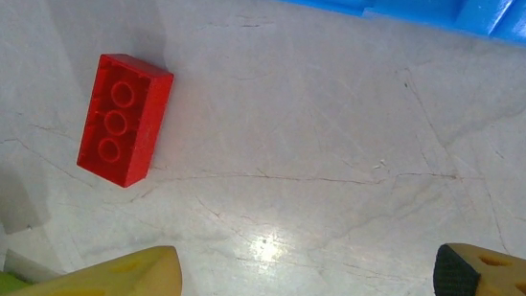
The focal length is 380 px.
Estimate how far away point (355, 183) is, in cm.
19.6
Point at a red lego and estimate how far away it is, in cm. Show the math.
Pixel: (125, 119)
Edges: (89, 112), (159, 129)
Span in pixels = sqrt((159 - 89)^2 + (129 - 112)^2) = 72 px
Real span: about 3.6 cm
Distance from the camera = focal length * real span / span in pixels = 380 * 3.6 / 72 = 19.0 cm
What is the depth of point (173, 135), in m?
0.213
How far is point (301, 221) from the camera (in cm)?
20.7
